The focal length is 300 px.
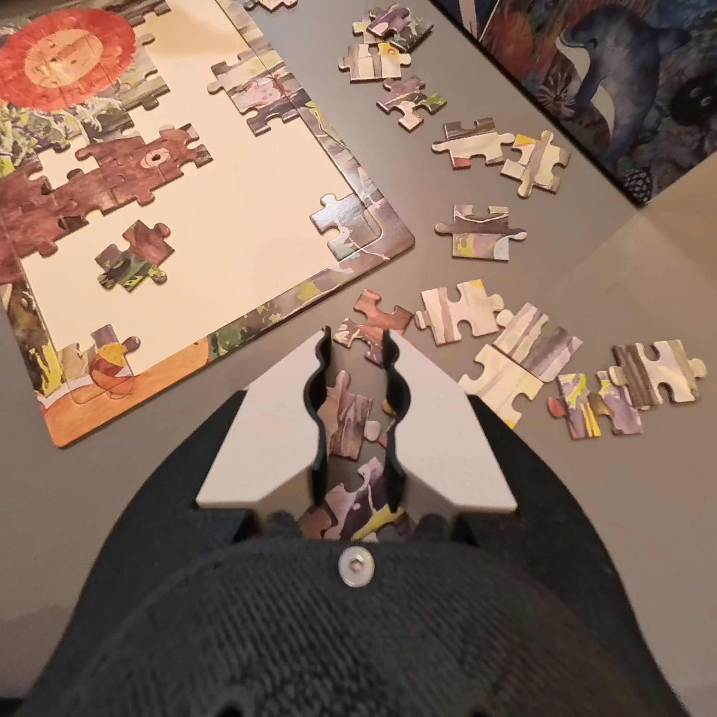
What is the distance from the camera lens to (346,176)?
18.3 cm

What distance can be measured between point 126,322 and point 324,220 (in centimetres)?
12.5

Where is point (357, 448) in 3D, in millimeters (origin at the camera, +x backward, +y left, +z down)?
(-147, 0, 44)

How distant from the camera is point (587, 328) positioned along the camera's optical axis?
0.158 metres

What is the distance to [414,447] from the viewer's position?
0.248ft

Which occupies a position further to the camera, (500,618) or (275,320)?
(275,320)

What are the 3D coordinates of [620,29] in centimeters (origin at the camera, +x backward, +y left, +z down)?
(-15.0, -13.0, -16.4)

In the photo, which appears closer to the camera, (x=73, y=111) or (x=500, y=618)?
(x=500, y=618)

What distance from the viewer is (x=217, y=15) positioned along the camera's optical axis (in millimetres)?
216

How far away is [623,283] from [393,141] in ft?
0.516

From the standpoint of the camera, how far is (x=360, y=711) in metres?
0.037

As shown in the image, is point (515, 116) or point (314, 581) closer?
point (314, 581)

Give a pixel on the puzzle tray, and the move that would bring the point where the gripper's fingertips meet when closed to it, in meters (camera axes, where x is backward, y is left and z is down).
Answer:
(372, 248), offset (-0.019, -0.008, -0.048)

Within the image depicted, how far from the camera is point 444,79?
19.9cm

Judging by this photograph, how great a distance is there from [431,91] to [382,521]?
26.0cm

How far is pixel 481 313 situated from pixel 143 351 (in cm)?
18.3

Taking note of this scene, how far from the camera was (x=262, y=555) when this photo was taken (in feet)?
0.167

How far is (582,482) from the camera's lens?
0.141 m
